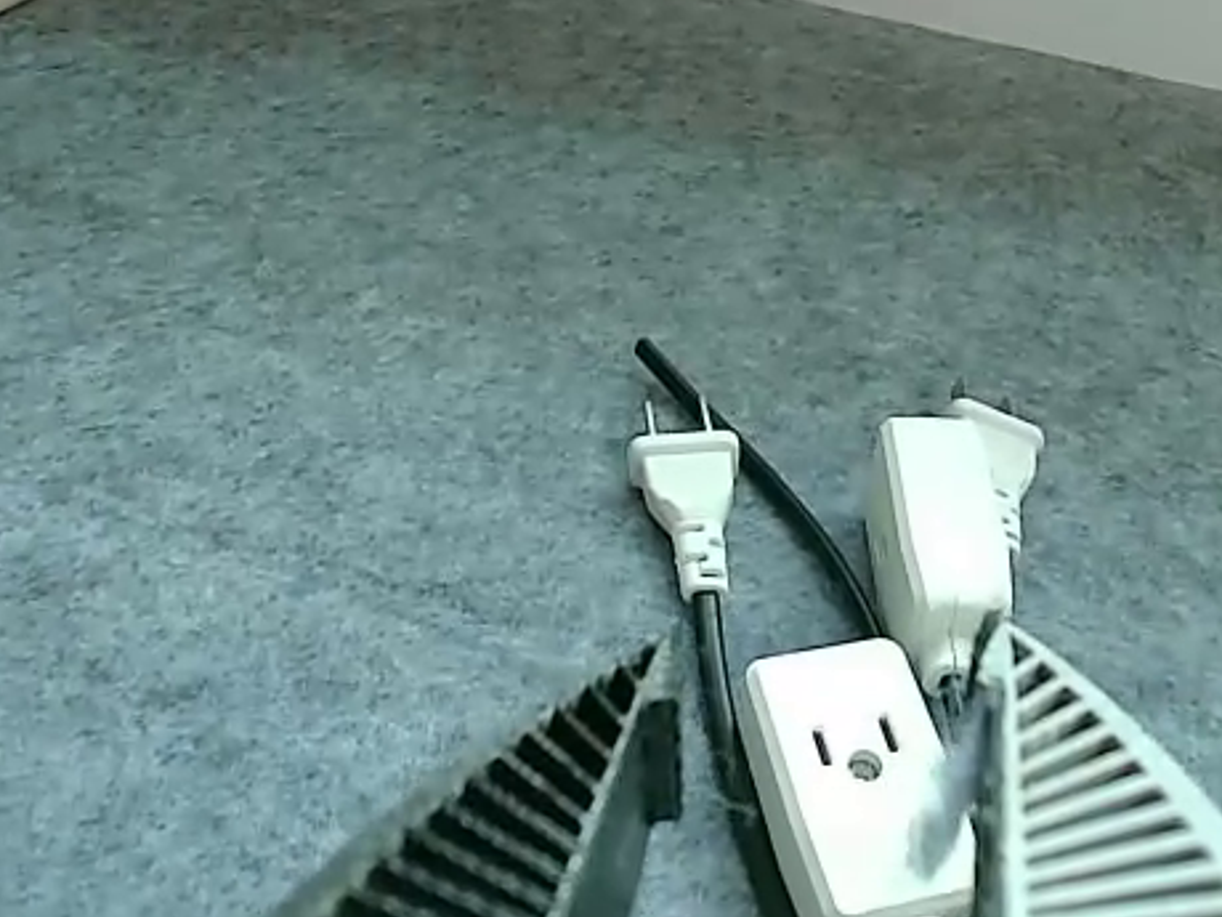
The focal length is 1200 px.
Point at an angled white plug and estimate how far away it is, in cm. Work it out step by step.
Pixel: (840, 742)
Opposite edges: (774, 840), (930, 788)
Span in the image = √((930 − 774)² + (840 − 788)²) = 164 px
True span ≈ 2.5 cm
Depth = focal length × true span / span in the image = 1200 × 2.5 / 164 = 18.3 cm
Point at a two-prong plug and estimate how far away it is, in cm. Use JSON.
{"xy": [681, 474], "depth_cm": 24.2}
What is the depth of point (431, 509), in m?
0.24
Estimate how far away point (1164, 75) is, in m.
0.41
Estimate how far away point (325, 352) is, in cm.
27.2
